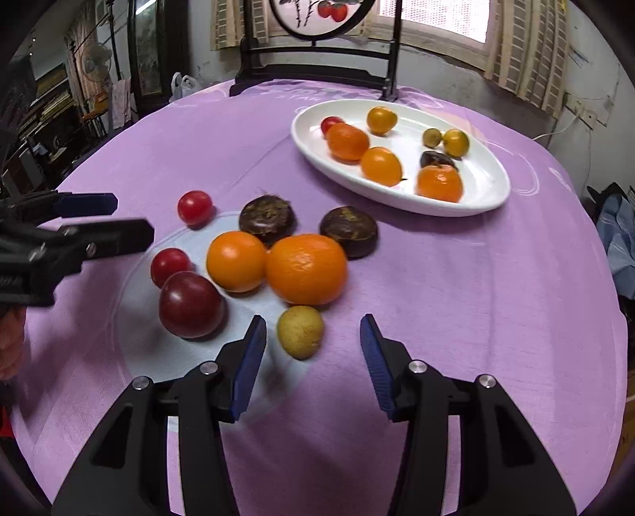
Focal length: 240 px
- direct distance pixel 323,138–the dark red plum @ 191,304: 9.1 inches
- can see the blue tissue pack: No
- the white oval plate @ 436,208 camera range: 6.3 inches
